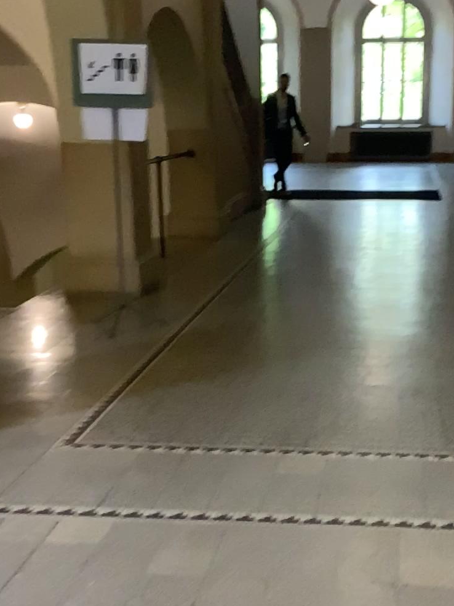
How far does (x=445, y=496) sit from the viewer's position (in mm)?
3708

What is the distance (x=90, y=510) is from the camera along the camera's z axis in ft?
12.0

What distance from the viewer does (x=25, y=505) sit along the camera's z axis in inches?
147

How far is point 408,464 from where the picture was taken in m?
4.05

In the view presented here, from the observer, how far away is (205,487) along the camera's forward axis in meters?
3.87

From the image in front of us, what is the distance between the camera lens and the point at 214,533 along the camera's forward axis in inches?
135

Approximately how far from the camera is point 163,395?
5.02 meters
